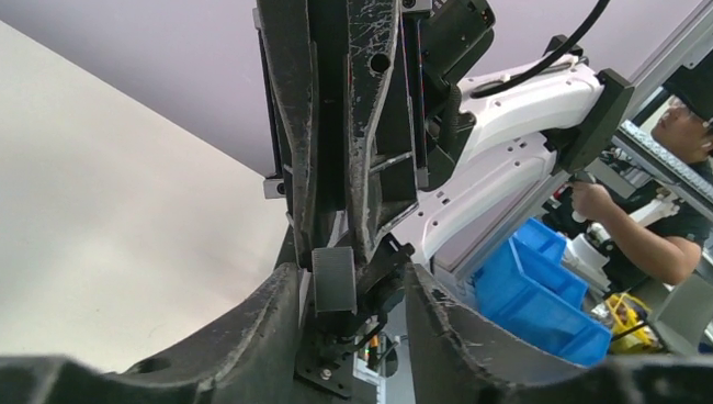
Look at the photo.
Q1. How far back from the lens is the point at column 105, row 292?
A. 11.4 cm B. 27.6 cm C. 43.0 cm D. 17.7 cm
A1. C

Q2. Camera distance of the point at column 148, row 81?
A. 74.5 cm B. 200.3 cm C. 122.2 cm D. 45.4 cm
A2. A

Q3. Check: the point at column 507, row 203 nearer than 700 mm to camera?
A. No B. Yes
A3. A

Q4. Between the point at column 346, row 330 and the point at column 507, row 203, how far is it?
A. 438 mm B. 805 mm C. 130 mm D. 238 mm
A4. A

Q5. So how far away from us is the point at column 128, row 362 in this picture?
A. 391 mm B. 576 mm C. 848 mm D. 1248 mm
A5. A

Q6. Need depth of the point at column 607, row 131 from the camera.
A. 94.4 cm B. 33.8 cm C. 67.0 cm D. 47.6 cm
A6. D

